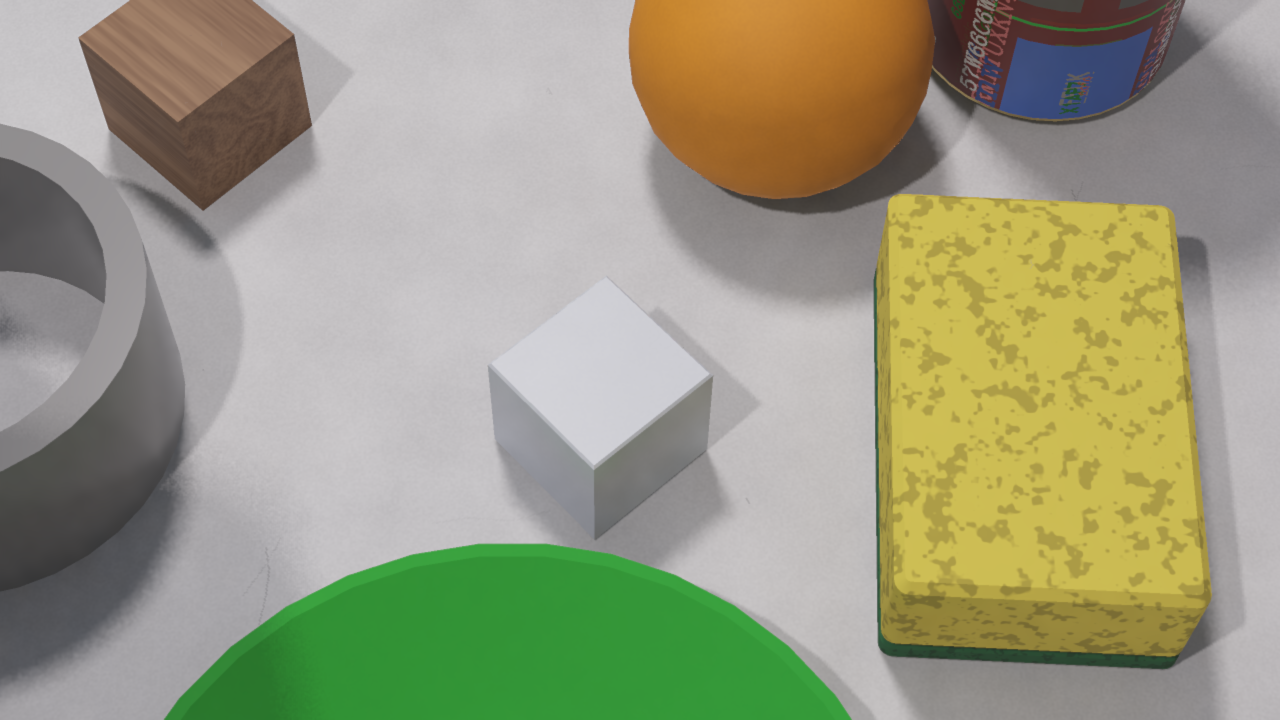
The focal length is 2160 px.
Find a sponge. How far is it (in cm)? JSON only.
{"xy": [1034, 435], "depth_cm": 45.1}
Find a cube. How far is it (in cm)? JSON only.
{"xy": [600, 406], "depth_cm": 45.4}
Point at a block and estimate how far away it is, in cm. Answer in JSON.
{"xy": [198, 88], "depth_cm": 49.4}
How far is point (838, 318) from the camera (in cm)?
50.6
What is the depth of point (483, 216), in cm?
51.9
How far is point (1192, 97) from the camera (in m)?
0.540
